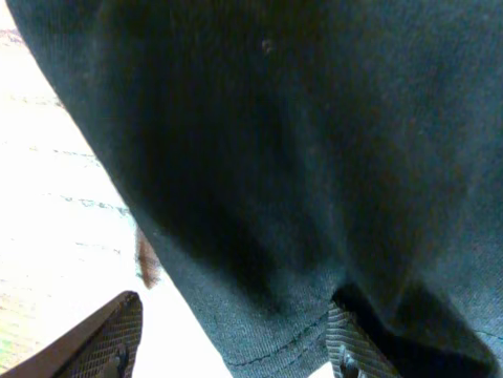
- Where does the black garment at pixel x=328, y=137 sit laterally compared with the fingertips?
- Right 0.8 inches.
